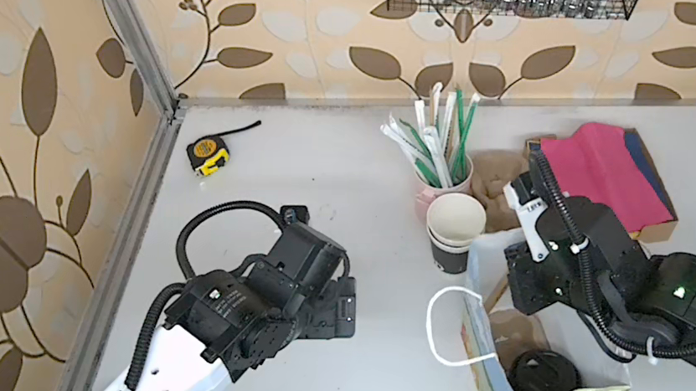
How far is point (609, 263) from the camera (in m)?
0.531
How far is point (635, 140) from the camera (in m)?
1.108
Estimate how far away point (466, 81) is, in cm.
122.8
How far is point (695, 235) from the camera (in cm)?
102.4
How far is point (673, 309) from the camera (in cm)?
49.8
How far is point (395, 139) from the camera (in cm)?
92.5
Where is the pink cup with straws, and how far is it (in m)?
(440, 164), 0.891 m
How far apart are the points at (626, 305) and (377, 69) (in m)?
0.781
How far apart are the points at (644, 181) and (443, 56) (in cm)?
43.0
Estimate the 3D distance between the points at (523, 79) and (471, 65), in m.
0.112
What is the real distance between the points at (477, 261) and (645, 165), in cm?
50.0
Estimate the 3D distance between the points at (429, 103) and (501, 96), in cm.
34.2
